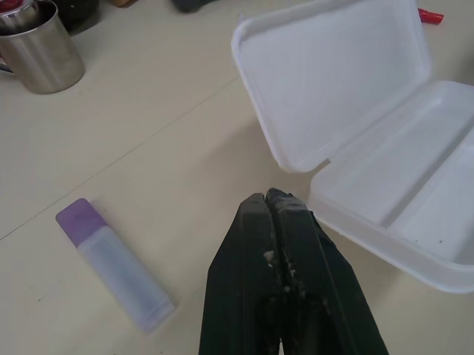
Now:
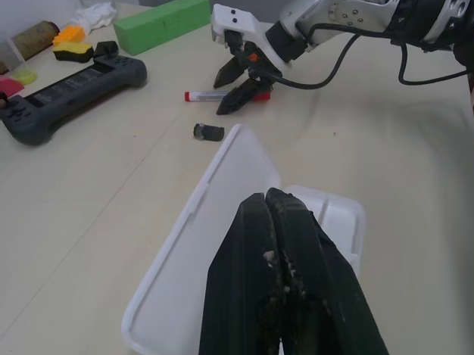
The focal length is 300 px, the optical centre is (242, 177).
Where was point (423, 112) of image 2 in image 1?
out of view
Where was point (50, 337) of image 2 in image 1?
[171, 164]
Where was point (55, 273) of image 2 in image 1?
[184, 117]
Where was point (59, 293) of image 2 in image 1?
[184, 133]
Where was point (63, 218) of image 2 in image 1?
[199, 76]
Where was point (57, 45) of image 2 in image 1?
out of view
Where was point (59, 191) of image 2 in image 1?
[199, 54]
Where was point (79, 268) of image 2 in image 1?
[206, 119]
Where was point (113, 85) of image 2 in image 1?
out of view
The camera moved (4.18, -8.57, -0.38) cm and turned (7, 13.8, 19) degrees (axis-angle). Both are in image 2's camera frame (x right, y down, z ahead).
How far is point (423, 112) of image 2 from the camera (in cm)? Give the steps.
In image 1: out of view, so can't triangulate
Depth: about 41.2 cm
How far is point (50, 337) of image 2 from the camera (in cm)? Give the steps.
In image 1: (171, 164)
Lens distortion: small
Corrected for the turn = (171, 164) rotated by (-7, -13.8, -19) degrees = (95, 240)
Disparity in y = 240 - 337 = -97 px
Pixels from centre = 240 - 177 = 63 px
Depth = (focal length * move down - pixels from centre * move ahead) / disparity = (300 * (-8.57) - 63 * (-0.38)) / (-97) = (-2571 - (-23.94)) / (-97) = -2547.06 / (-97) = 26.3 cm
